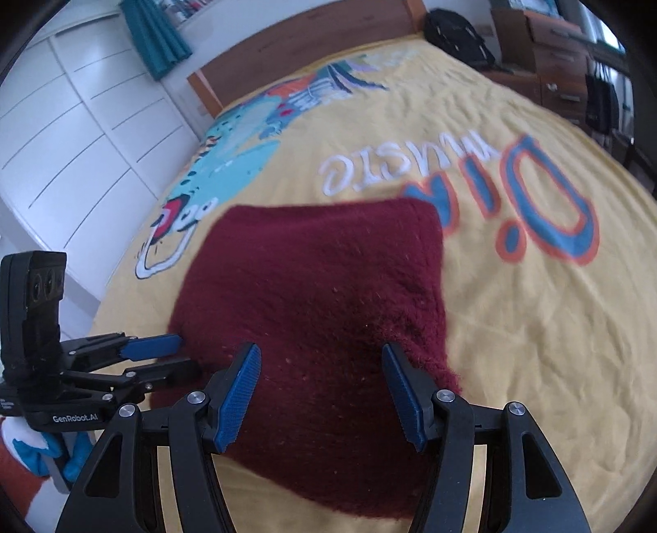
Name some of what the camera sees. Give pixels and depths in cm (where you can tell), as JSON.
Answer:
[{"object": "printed letters", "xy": [394, 168], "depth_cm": 31.4}, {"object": "wooden headboard", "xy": [312, 53]}]

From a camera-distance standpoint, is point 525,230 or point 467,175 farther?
point 467,175

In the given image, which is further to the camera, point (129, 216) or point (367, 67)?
point (129, 216)

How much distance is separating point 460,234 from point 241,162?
601 millimetres

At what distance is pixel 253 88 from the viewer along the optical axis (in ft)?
4.13

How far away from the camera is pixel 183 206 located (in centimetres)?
61.0

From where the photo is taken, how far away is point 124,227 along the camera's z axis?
3.436ft

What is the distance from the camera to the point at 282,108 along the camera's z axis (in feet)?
2.85

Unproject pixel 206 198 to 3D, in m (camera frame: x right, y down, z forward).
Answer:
(-0.281, -0.199, 0.545)

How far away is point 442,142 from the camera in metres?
0.32

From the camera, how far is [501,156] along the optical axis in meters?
0.25

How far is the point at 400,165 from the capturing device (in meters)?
0.31

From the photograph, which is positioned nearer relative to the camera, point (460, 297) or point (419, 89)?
point (460, 297)

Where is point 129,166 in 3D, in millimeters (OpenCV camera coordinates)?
(-1141, -675, 1059)

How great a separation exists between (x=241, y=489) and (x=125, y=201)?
4.946 ft

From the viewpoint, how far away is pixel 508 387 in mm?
127

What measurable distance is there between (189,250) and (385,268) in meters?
0.39

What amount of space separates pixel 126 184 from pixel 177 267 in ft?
3.94
